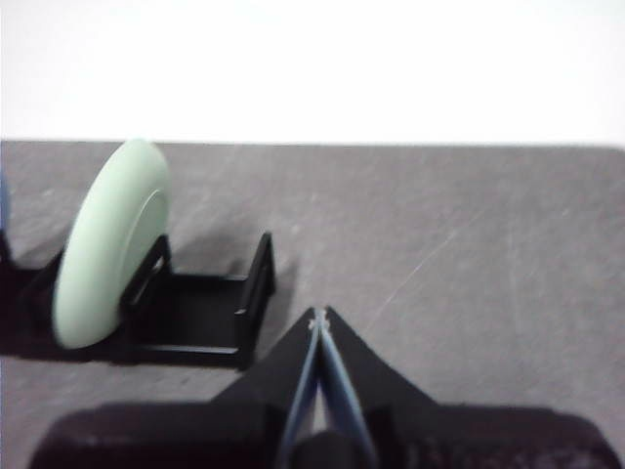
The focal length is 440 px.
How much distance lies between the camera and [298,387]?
0.286 ft

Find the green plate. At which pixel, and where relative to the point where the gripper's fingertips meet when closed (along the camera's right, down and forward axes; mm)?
(107,239), offset (-163, -21, 205)

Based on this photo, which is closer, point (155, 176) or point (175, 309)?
point (155, 176)

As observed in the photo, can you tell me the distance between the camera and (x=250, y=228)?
614 millimetres

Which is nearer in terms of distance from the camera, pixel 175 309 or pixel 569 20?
pixel 175 309

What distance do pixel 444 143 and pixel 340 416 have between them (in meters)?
0.79

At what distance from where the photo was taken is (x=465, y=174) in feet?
2.36

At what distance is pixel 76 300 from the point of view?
0.34 metres

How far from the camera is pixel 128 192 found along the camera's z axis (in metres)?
0.35

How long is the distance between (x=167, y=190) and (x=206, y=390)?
0.20 metres

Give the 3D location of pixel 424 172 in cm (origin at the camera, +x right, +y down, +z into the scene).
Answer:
(17.3, -10.1, 73.0)

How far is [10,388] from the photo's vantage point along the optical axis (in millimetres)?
408

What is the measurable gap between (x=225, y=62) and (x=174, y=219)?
31.5cm

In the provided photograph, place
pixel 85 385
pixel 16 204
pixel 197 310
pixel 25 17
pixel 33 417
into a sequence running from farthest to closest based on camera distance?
pixel 25 17 → pixel 16 204 → pixel 197 310 → pixel 85 385 → pixel 33 417

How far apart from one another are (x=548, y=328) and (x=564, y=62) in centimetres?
50.8

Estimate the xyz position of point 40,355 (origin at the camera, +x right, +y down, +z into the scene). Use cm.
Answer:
(-27.2, 11.9, 43.0)

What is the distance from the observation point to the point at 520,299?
483 mm

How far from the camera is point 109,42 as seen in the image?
2.515 feet
